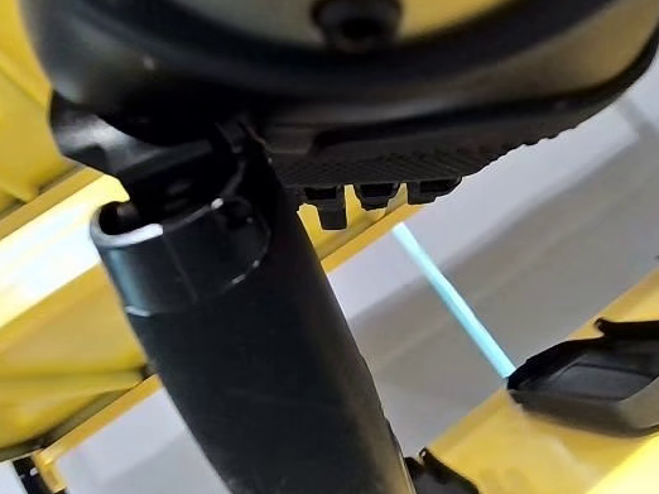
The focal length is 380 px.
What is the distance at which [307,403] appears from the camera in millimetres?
68

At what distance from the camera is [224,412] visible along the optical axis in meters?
0.065

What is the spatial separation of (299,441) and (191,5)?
0.068m

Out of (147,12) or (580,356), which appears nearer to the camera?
(147,12)

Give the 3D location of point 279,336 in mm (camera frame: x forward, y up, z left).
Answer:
(64, -15, 8)

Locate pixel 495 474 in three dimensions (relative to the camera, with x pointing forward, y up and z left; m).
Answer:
(0.414, -0.258, -0.189)

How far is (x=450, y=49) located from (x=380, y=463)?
0.252ft

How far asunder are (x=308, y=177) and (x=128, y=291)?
0.036 metres

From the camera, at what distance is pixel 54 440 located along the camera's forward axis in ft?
1.992

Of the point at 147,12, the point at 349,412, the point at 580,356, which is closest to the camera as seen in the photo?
the point at 147,12

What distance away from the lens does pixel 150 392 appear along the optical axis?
0.609 meters

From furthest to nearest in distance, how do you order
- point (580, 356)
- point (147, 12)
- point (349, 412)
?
point (580, 356)
point (349, 412)
point (147, 12)

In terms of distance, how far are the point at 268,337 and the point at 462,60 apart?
0.161 feet

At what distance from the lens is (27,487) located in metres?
0.581

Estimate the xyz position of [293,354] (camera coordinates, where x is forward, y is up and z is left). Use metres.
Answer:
(0.065, -0.019, 0.006)

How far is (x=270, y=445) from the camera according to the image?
0.224ft

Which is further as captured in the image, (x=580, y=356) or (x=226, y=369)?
(x=580, y=356)

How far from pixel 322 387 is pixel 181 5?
59 mm

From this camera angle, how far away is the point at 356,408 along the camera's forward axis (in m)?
0.073

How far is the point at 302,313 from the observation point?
65mm

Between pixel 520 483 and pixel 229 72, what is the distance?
1.524 ft

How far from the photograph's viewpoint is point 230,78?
0.168ft
